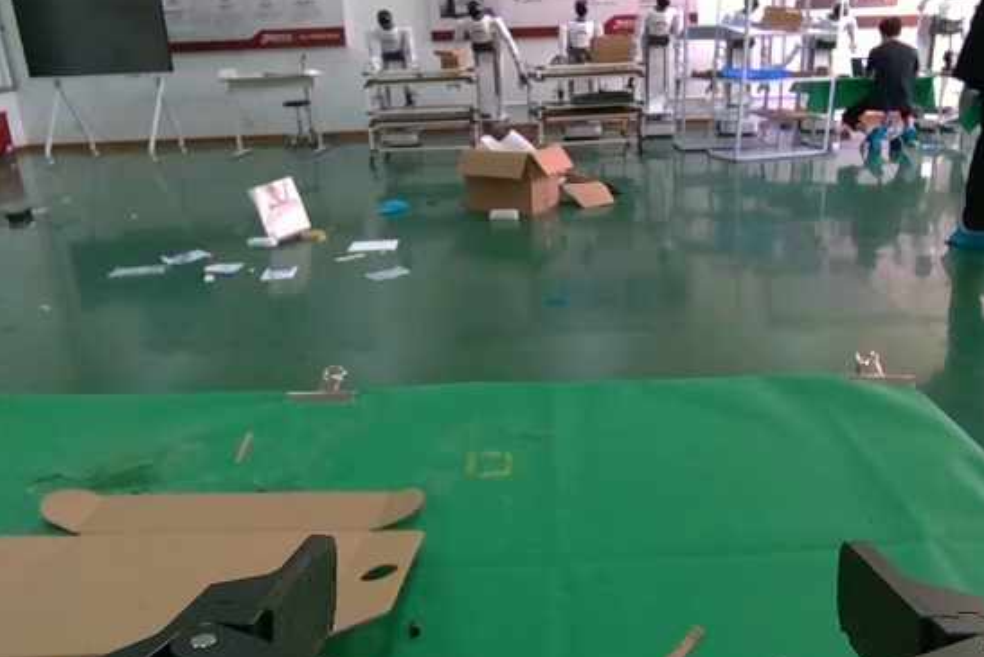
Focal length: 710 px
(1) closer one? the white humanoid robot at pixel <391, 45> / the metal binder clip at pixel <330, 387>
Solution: metal binder clip
